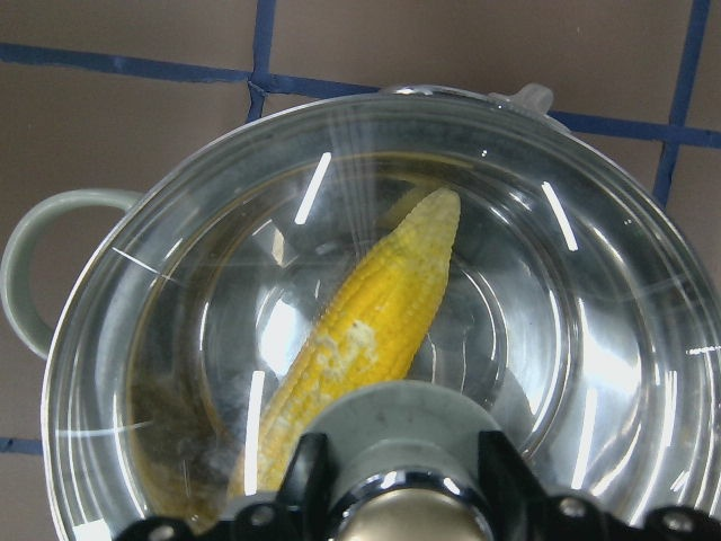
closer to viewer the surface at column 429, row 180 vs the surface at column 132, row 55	the surface at column 429, row 180
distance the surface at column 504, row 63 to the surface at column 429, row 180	4.5 inches
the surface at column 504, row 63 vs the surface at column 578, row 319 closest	the surface at column 578, row 319
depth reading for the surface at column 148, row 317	8.1 inches
